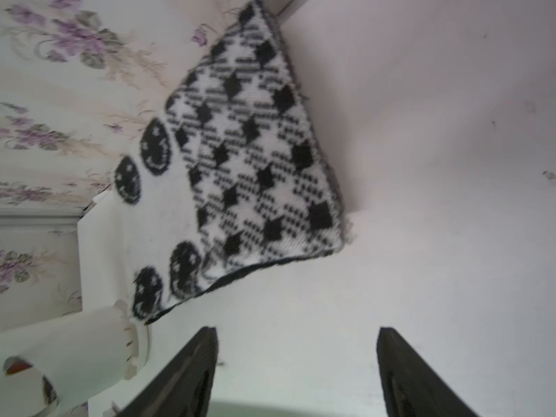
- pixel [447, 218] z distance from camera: 0.15m
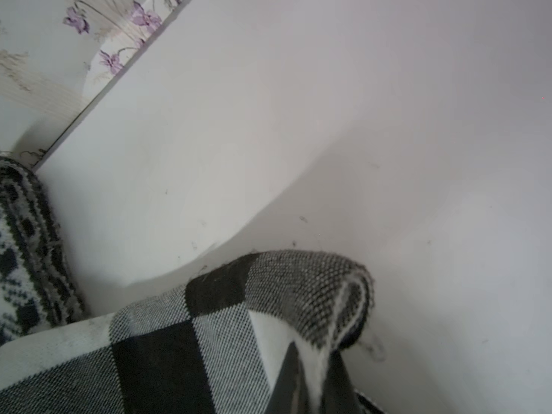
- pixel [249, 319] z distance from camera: 0.14m
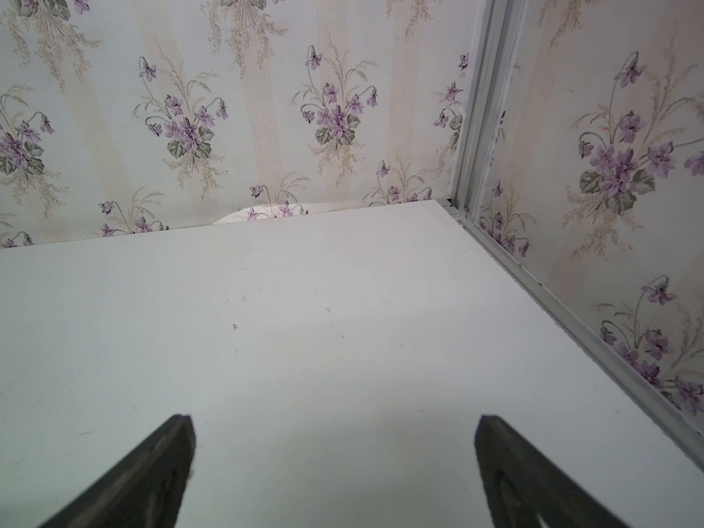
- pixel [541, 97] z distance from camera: 0.38m
